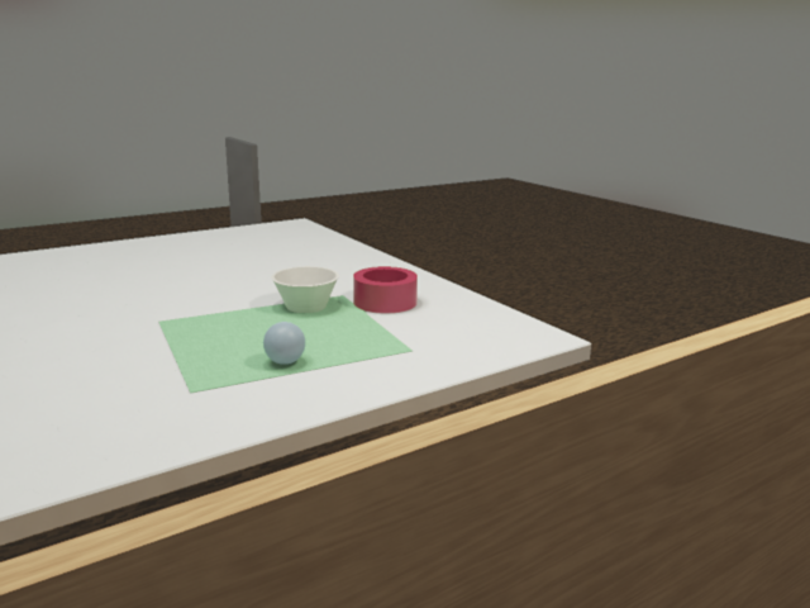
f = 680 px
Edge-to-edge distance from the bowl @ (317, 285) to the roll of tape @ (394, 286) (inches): 1.0 in
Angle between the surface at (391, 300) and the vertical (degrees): 0°
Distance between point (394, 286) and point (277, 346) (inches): 10.6 in
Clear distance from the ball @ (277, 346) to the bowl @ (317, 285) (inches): 5.5 in
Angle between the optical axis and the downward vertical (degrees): 70°
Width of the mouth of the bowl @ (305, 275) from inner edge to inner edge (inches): 4.0 in
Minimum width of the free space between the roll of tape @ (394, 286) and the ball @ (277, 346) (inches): 7.8 in
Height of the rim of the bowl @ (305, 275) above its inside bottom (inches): 2.0 in
